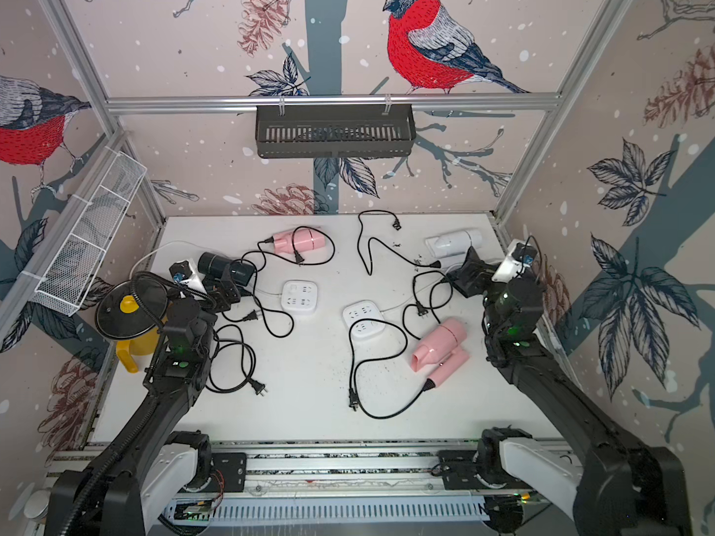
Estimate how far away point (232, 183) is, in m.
1.177
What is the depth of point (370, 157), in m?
1.112
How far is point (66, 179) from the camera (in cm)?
83.6
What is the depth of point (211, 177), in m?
1.156
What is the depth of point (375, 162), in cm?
112.4
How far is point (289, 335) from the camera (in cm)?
94.3
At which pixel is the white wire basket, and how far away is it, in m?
(64, 286), 0.732 m
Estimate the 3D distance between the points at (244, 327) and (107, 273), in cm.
41.1
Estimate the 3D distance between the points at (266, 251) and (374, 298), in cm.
36.1
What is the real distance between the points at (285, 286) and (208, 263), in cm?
23.4
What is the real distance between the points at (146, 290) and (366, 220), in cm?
71.3
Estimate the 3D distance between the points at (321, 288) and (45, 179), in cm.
71.2
